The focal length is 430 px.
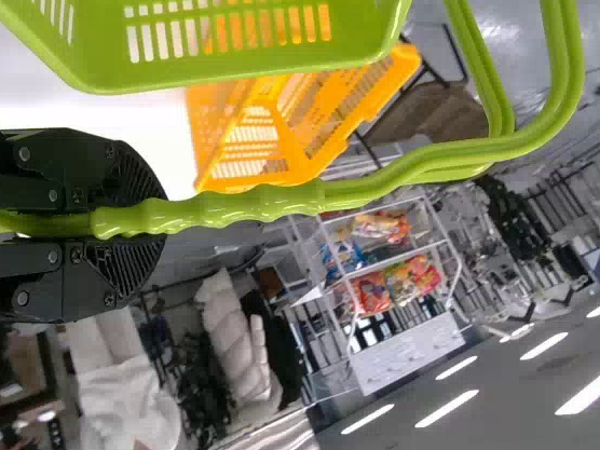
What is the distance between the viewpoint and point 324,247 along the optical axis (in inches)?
83.11

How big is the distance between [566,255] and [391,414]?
163.43 inches

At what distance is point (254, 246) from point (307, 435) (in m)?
1.874

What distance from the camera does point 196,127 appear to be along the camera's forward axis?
757 mm

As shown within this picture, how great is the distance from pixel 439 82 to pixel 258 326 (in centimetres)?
259.2

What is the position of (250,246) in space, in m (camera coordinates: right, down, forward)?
(-0.467, 0.205, 4.036)

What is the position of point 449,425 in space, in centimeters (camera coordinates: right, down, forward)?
(201.1, 270.6, 569.9)

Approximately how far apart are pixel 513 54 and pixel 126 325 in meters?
2.977

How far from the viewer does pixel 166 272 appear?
3.678 m

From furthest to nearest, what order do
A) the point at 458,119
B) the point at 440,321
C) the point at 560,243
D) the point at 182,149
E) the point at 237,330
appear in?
the point at 560,243
the point at 237,330
the point at 440,321
the point at 458,119
the point at 182,149

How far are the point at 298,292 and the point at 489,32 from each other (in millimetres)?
2697

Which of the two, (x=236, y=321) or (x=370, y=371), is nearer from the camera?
(x=370, y=371)

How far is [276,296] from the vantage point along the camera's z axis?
14.419 ft

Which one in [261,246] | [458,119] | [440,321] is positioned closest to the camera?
[458,119]

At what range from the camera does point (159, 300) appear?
11.068ft

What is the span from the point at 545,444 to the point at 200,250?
366.8 cm

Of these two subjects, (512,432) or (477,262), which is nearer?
(477,262)

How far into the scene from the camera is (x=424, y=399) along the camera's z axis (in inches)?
302.14

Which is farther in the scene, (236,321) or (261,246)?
(261,246)

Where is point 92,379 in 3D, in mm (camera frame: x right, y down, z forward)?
(-1161, 864, 2336)

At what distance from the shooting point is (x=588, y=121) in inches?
198.43

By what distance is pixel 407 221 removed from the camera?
2.357 metres

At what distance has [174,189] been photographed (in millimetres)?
1091
